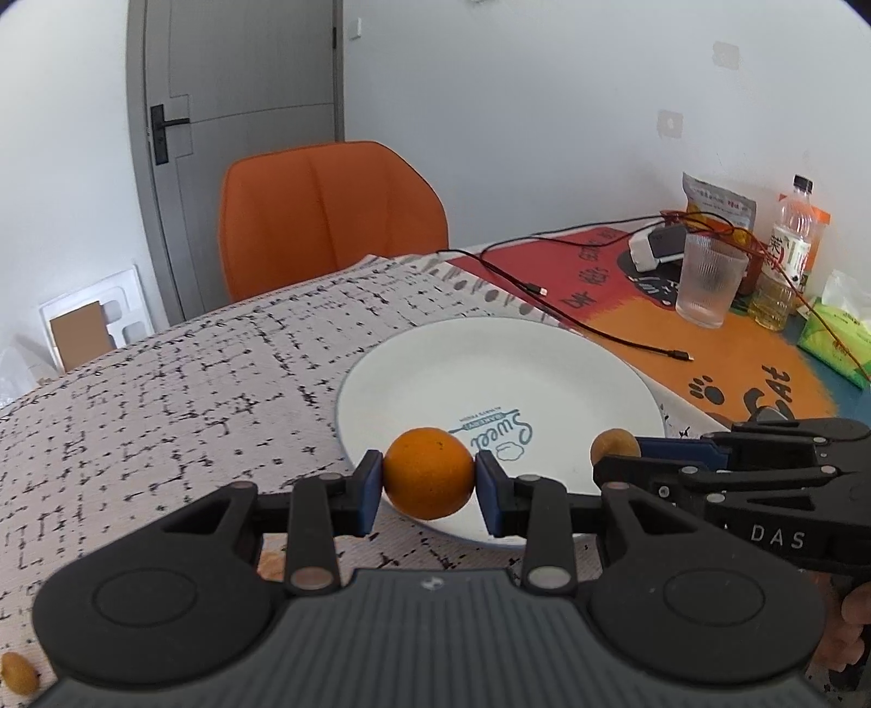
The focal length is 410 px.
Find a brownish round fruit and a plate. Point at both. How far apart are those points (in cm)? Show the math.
Brownish round fruit: at (428, 465), depth ≈ 13.3 cm
Plate: at (527, 391), depth ≈ 29.8 cm
Offset in the image plane ≈ 7.4 cm
Depth offset = 29.8 − 13.3 = 16.5 cm
Distance = √(offset in the image plane² + depth offset²) = √(7.4² + 16.5²) = 18.1 cm
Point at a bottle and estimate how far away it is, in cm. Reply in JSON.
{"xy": [776, 311], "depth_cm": 41.5}
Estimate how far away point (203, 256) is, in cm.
138.6
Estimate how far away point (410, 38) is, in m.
1.008
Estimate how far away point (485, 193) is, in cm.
105.9
